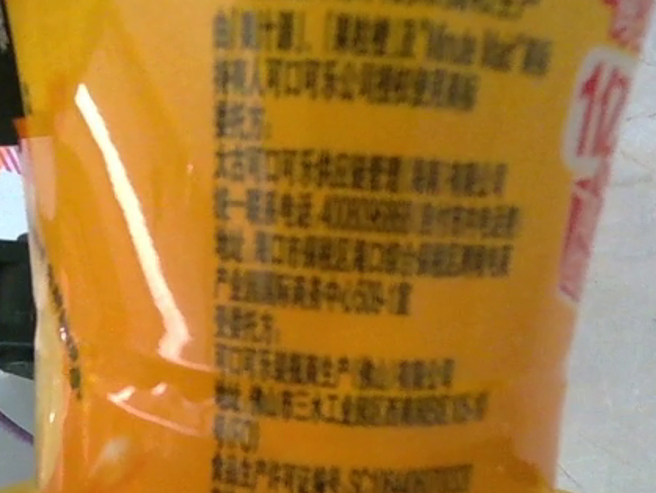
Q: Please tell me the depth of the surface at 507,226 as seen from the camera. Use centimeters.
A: The surface at 507,226 appears at a camera distance of 5.6 centimeters.
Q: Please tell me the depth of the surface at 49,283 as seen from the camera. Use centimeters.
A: The surface at 49,283 appears at a camera distance of 5.9 centimeters.
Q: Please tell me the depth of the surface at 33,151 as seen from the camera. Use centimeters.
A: The surface at 33,151 appears at a camera distance of 5.8 centimeters.
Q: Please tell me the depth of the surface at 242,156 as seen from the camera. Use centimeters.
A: The surface at 242,156 appears at a camera distance of 5.0 centimeters.
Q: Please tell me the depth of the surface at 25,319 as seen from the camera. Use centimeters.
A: The surface at 25,319 appears at a camera distance of 35.0 centimeters.
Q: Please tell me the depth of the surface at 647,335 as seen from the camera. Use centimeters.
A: The surface at 647,335 appears at a camera distance of 23.9 centimeters.
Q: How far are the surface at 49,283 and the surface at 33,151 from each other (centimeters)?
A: The direct distance between the surface at 49,283 and the surface at 33,151 works out to 1.3 centimeters.
